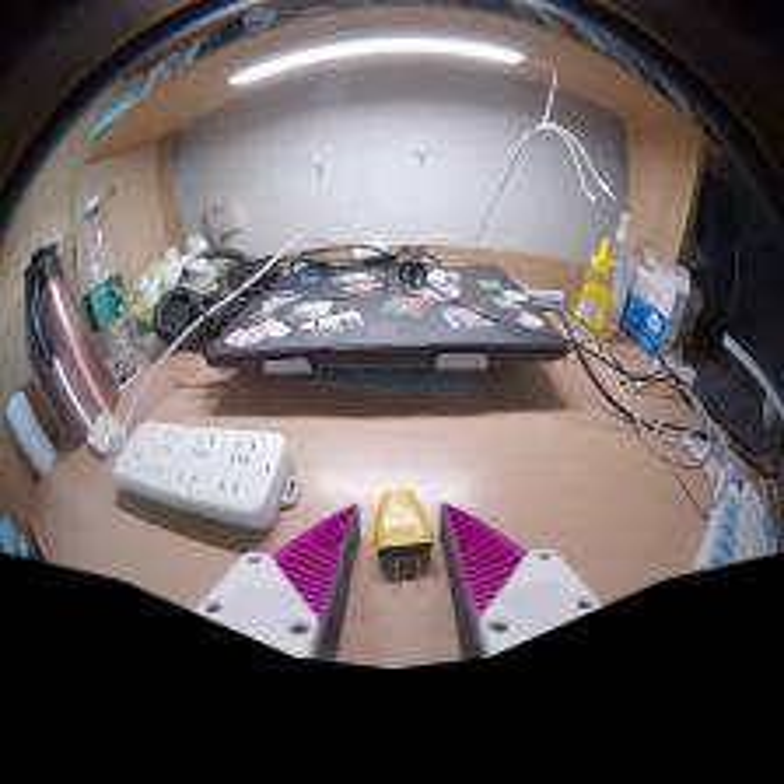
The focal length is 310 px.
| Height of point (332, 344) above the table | 2.4 in |
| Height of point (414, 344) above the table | 2.3 in |
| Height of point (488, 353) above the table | 2.0 in |
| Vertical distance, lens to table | 7.6 in |
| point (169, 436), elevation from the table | 1.2 in |
